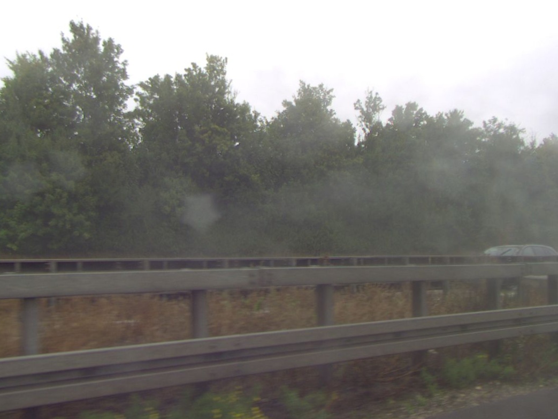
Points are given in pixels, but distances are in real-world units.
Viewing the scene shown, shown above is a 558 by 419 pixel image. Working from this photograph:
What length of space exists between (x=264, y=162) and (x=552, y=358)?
31340mm

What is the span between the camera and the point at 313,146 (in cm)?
4020

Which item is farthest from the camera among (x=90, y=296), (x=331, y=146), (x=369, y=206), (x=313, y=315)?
(x=369, y=206)

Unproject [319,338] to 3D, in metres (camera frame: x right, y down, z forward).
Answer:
(0.33, 1.05, 4.51)

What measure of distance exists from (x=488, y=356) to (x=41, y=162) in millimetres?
24824

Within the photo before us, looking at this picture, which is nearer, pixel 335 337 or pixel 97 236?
pixel 335 337

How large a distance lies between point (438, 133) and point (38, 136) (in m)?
36.6

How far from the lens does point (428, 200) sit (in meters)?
46.6

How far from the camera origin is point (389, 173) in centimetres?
4476

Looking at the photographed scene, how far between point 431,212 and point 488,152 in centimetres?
1657

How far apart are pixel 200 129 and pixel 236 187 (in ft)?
14.5

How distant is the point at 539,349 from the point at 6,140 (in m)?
26.8

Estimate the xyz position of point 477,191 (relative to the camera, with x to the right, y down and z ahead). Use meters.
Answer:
(17.83, -1.54, 51.03)

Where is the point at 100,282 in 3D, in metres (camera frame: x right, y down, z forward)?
(-1.25, 0.49, 3.56)

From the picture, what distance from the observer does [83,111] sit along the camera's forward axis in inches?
1247

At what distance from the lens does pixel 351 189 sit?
41576mm

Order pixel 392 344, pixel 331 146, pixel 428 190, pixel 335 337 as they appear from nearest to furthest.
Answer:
pixel 335 337 < pixel 392 344 < pixel 331 146 < pixel 428 190

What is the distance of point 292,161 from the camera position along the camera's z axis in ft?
126

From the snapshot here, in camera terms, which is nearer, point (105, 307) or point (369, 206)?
point (105, 307)

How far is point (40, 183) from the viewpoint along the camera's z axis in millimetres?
25522

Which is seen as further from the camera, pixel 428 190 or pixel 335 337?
pixel 428 190

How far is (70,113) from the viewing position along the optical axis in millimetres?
29539

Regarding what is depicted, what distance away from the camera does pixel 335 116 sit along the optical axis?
1596 inches
